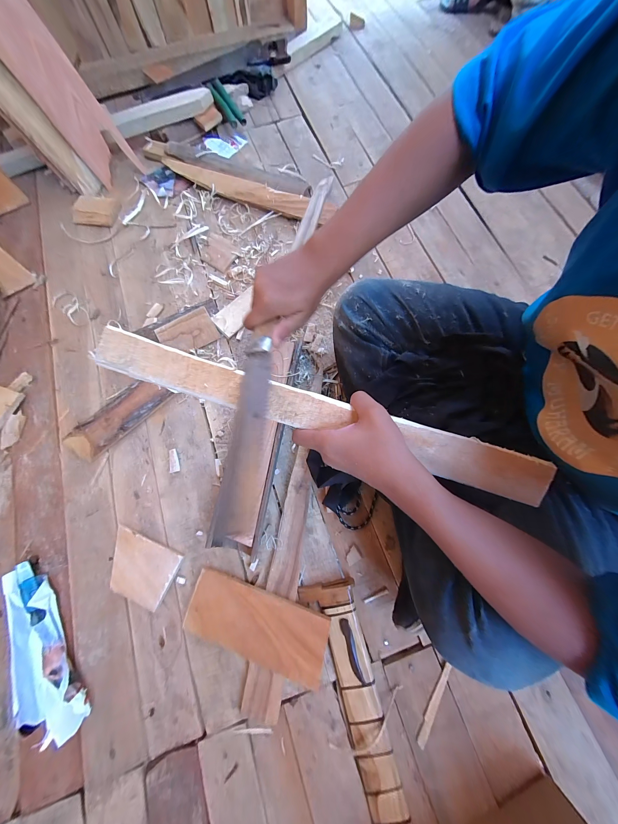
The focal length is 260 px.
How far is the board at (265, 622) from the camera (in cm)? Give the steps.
Endpoints: (191, 596), (325, 657)
Real size ≈ 23.9 cm
Size in pixels = √((325 − 191)² + (657 − 596)²) = 147 px
Distance = focal length × real size ÷ size in pixels = 260 × 23.9 ÷ 147 = 42.3 cm
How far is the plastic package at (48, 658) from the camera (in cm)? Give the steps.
Endpoints: (7, 573), (61, 746)
Real size ≈ 29.8 cm
Size in pixels = √((61 − 7)² + (746 − 573)²) = 181 px
Distance = focal length × real size ÷ size in pixels = 260 × 29.8 ÷ 181 = 42.8 cm
